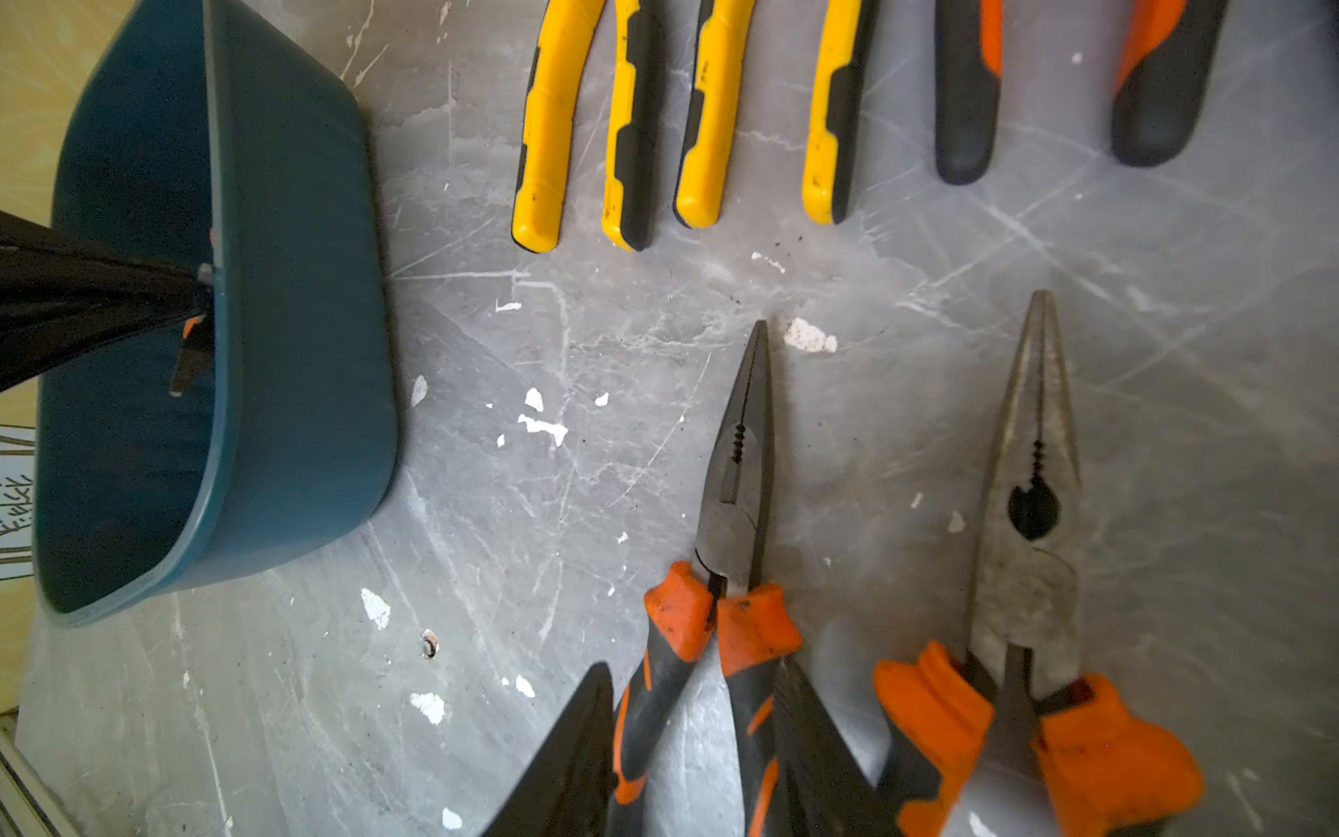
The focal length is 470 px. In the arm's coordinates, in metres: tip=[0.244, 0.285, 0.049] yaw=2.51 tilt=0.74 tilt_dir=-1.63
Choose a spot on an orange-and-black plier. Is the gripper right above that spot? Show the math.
Orange-and-black plier: at (1123, 777)
Where the gripper would land: (729, 652)
Gap right in the image ~ 0.073 m
Gap up in the image ~ -0.008 m
Image right, in the arm's axes = (cos(yaw), sin(yaw)) = (cos(2.51), sin(2.51)) = (-0.807, 0.590)
Image up, in the arm's axes = (-sin(yaw), cos(yaw)) = (-0.590, -0.807)
Move = gap right * image right + gap up * image up = 0.073 * (-0.807, 0.590) + (-0.008) * (-0.590, -0.807) = (-0.054, 0.050) m
Target = tip + move = (0.244, 0.285) + (-0.054, 0.050) = (0.190, 0.335) m
Distance to move = sqrt((-0.054)**2 + 0.050**2) = 0.074 m
Lined up (within 0.02 m)? 0.074 >= 0.02, so no
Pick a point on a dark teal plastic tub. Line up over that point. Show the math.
Dark teal plastic tub: at (244, 158)
Where the gripper would land: (729, 652)
Gap right in the image ~ -0.156 m
Gap up in the image ~ 0.141 m
Image right, in the arm's axes = (cos(yaw), sin(yaw)) = (cos(2.51), sin(2.51)) = (-0.807, 0.590)
Image up, in the arm's axes = (-sin(yaw), cos(yaw)) = (-0.590, -0.807)
Move = gap right * image right + gap up * image up = -0.156 * (-0.807, 0.590) + 0.141 * (-0.590, -0.807) = (0.043, -0.206) m
Target = tip + move = (0.244, 0.285) + (0.043, -0.206) = (0.287, 0.079) m
Distance to move = sqrt(0.043**2 + (-0.206)**2) = 0.210 m
Lined up before the move (within 0.02 m)? 0.210 >= 0.02, so no
